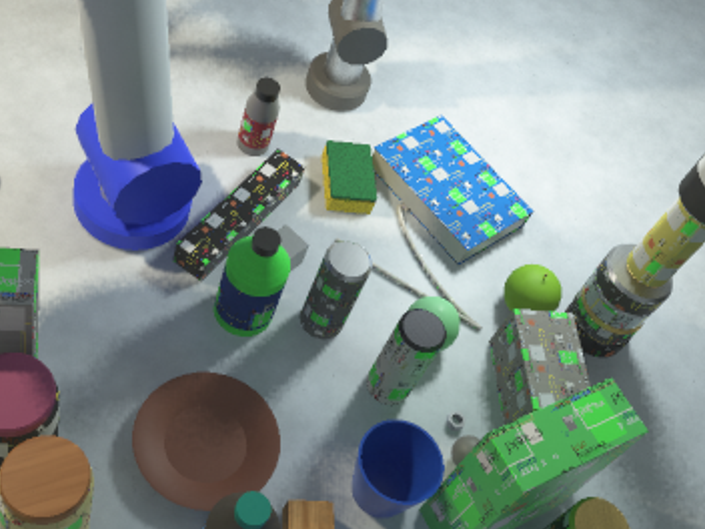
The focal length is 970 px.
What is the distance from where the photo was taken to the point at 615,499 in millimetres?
1119

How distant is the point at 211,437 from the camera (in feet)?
3.370

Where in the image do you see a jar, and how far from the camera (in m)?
[7, 409], 0.850 m

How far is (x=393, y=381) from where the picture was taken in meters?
1.063

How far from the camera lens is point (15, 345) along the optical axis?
2.947 feet

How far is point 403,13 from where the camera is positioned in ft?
4.936

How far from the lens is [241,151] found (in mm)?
1263

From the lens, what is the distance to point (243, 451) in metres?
1.028

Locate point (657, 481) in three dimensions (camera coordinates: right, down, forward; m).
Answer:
(0.360, 0.256, 1.148)

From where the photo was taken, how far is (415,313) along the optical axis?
102.5 cm
